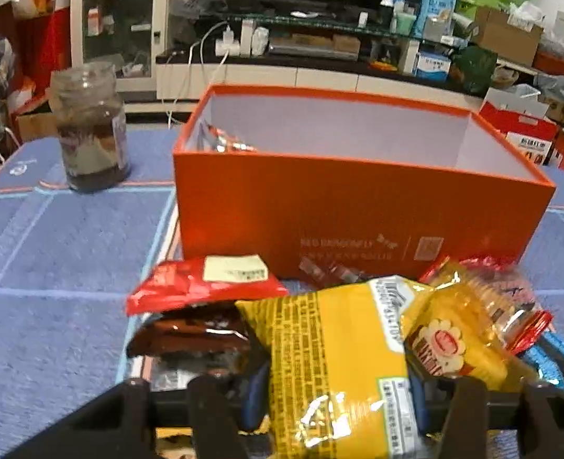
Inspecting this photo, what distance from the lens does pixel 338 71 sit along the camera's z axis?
1.431 metres

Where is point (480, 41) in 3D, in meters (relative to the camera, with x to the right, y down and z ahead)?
(0.832, -0.854, 1.419)

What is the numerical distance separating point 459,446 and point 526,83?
193.9 centimetres

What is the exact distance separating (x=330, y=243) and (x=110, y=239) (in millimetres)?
199

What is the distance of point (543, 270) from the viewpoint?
1.077 ft

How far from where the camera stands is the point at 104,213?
364 millimetres

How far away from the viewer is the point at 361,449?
10.5 centimetres

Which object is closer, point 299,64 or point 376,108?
point 376,108

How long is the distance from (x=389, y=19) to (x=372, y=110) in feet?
4.382

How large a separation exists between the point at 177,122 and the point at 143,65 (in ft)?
1.161

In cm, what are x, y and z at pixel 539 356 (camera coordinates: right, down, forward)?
(15.5, 7.7, 19.2)

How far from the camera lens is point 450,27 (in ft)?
4.638

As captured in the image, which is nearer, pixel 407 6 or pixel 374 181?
pixel 374 181

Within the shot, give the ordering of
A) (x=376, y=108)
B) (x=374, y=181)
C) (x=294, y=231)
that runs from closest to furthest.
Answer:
(x=374, y=181) → (x=294, y=231) → (x=376, y=108)

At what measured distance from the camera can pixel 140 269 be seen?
0.303 metres

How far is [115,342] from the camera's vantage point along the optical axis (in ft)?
0.799

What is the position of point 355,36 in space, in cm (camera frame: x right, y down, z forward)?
(28.0, -81.8, 148.6)

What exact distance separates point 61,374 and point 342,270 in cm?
21.9

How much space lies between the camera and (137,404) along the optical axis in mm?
84

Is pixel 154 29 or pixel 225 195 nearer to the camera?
pixel 225 195

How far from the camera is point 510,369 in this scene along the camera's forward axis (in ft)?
0.539

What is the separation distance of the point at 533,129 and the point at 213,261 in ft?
5.291

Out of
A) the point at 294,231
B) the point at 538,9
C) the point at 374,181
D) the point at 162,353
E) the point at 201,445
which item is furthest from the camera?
the point at 538,9
